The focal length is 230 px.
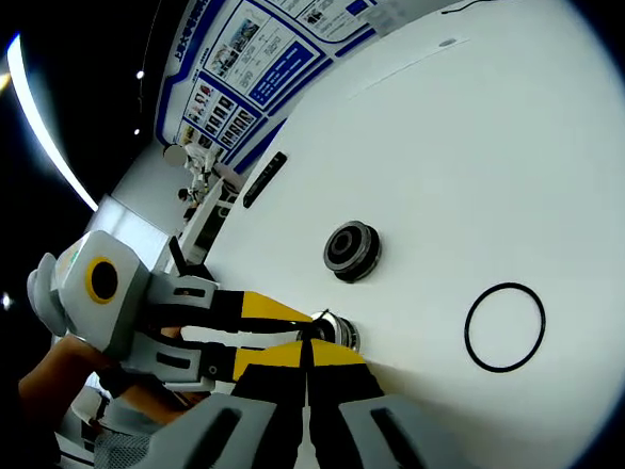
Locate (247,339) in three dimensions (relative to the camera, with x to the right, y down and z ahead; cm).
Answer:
(-7.2, 11.9, 22.7)

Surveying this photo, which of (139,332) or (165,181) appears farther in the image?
(165,181)

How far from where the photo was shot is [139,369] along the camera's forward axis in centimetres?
9.3

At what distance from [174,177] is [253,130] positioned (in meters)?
2.12

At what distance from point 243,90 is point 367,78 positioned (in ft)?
8.31

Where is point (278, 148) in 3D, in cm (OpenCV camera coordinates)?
(-10.0, -26.0, 64.2)

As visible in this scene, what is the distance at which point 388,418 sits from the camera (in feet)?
0.15

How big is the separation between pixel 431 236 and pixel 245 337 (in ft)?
0.72

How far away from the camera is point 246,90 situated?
7.463 ft

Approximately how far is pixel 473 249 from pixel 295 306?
0.15 m

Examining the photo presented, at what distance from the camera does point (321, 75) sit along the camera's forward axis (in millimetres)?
1921

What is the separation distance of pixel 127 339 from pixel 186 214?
3.19 m

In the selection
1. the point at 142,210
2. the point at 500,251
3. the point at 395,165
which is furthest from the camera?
the point at 142,210

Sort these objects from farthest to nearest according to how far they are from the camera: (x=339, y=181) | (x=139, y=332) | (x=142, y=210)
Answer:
(x=142, y=210) → (x=339, y=181) → (x=139, y=332)

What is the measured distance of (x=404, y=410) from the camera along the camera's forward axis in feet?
0.15

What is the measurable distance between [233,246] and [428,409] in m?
0.45

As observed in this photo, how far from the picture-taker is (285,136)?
675mm

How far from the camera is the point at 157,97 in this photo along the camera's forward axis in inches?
98.23

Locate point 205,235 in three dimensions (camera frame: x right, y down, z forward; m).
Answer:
(-1.173, 0.005, 2.278)

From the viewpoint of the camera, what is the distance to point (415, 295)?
0.12m

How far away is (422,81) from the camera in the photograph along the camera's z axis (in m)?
0.23

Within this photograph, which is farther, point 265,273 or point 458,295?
point 265,273

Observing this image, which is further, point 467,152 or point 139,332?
point 467,152
